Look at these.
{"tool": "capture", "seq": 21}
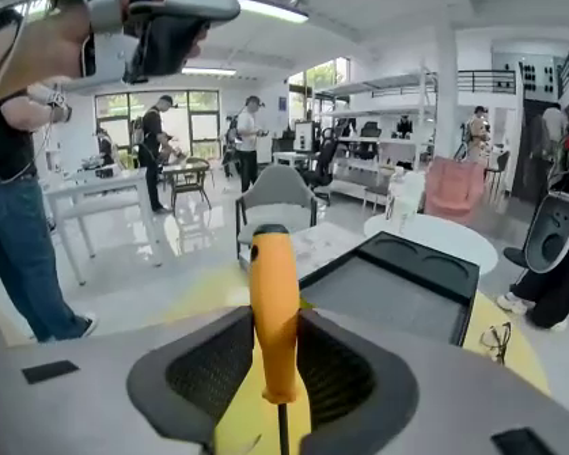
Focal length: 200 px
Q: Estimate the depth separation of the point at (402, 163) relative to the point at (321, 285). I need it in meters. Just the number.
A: 2.54
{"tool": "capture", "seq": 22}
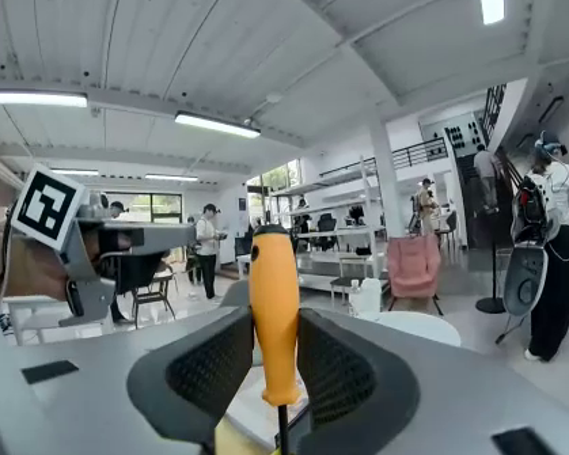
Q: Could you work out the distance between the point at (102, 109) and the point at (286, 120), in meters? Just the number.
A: 2.81
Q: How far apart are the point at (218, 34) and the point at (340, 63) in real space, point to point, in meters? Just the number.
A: 1.36
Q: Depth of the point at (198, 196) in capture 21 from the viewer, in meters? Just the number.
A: 3.65
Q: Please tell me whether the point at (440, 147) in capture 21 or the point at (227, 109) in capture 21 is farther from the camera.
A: point at (227, 109) in capture 21
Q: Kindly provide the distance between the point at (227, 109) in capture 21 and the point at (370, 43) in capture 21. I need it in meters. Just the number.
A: 3.98
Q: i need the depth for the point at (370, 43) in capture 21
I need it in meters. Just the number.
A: 2.51
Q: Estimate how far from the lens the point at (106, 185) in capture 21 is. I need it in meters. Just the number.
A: 1.20
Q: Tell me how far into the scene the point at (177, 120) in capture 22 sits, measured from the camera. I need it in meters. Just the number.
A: 2.11
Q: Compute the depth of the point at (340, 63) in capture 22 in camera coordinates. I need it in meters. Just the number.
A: 1.91
